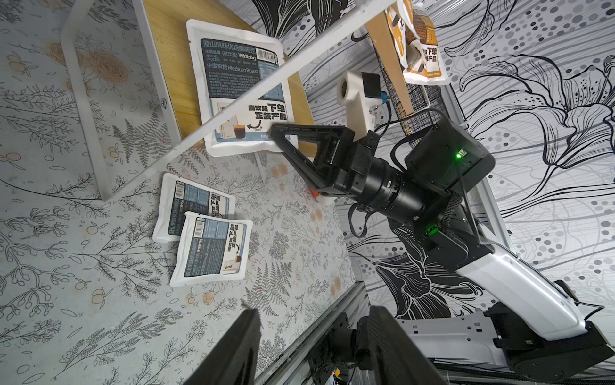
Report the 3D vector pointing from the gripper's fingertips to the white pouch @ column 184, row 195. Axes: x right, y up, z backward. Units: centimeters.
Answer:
(-19.5, 4.7, -23.9)
